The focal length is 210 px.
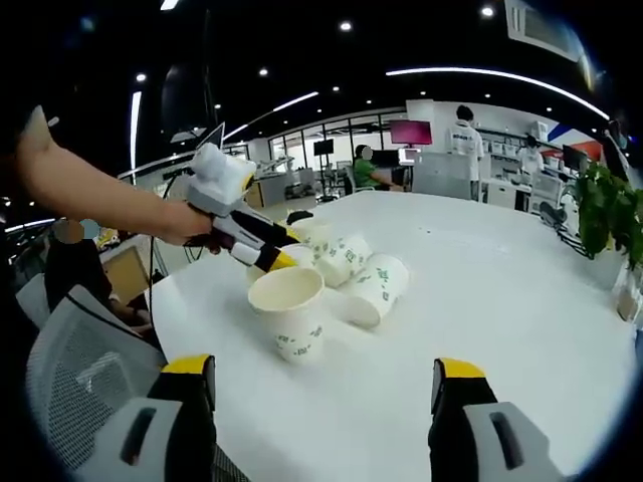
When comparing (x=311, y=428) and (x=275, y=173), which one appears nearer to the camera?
(x=311, y=428)

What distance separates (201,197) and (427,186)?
5.311 feet

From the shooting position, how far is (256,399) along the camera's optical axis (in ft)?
0.58

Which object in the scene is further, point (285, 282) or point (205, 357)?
point (285, 282)

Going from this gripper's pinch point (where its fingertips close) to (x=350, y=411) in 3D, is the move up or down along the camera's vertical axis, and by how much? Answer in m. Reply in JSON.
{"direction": "down", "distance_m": 0.085}

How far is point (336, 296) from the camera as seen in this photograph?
1.065 feet

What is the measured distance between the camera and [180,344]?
0.808 ft

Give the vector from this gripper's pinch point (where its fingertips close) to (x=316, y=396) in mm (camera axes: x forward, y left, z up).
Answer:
(50, 17, -80)

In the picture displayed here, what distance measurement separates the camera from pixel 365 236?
0.54 meters

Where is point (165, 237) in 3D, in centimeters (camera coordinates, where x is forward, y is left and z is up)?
(21.6, 20.1, 2.8)

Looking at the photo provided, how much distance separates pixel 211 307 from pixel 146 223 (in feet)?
0.63

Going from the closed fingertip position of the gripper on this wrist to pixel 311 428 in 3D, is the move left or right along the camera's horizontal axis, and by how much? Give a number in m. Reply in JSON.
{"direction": "left", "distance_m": 0.021}

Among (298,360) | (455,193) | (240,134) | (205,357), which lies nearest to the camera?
(205,357)

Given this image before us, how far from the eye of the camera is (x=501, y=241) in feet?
1.39

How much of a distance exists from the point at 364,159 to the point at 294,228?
2.47 meters

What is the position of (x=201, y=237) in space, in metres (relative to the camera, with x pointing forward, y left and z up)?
(0.242, 0.157, 0.028)

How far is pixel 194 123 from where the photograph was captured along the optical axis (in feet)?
10.79

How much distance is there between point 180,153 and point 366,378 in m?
6.48

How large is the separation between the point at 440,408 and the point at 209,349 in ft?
0.91

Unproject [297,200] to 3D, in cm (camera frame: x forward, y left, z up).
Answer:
(499.8, 59.7, 143.8)

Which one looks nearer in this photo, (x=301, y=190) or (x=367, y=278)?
(x=367, y=278)

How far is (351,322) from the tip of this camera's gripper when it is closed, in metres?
0.15

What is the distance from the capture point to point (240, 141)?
4.69 metres

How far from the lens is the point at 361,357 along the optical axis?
21.5 cm

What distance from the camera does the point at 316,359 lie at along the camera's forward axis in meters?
0.22

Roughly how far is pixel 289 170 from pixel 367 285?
520.8 centimetres

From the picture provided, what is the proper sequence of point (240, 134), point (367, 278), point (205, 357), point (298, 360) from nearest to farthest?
1. point (205, 357)
2. point (298, 360)
3. point (367, 278)
4. point (240, 134)
